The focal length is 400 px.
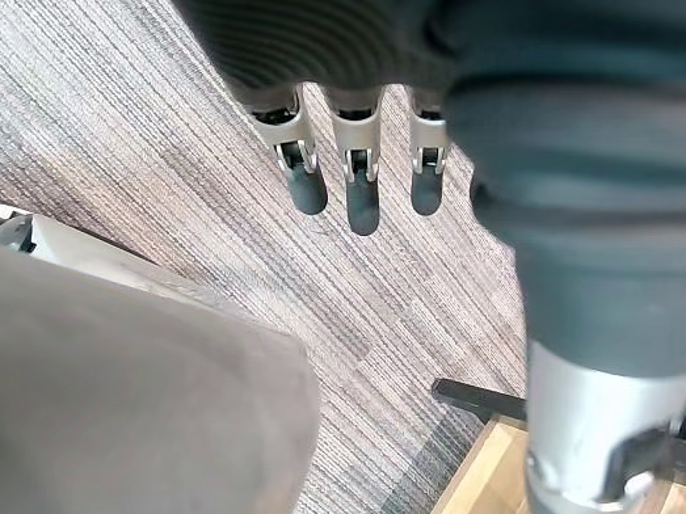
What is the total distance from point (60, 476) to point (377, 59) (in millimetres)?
103

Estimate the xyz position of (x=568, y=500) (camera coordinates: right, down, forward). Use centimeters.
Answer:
(3.4, 3.7, 5.5)

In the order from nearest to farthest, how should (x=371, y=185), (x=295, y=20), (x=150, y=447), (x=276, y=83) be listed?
(x=295, y=20)
(x=276, y=83)
(x=150, y=447)
(x=371, y=185)

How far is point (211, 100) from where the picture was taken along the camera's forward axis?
1.394 feet

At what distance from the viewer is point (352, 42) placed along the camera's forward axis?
65mm

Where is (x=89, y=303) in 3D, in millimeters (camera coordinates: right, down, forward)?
(-76, 15, 128)

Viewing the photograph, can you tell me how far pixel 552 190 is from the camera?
0.045 m

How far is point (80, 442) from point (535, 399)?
9.9 cm

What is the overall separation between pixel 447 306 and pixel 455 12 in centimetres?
48.8

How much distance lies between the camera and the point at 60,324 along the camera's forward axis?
0.370 feet

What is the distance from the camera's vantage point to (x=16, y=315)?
0.355 ft

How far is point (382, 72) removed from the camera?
70mm

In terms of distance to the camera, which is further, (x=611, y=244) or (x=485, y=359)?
(x=485, y=359)

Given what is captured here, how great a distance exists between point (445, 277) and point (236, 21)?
0.472 metres

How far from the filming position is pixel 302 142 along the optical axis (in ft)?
0.505

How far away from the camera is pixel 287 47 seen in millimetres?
73

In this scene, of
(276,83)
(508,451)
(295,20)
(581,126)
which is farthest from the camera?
(508,451)

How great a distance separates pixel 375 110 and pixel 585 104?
97mm

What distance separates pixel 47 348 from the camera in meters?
0.104

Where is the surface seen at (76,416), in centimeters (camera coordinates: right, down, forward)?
(-6.2, 3.8, 9.8)

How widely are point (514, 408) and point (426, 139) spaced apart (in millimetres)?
332

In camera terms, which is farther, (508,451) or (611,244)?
(508,451)

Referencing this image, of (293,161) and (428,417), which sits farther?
(428,417)
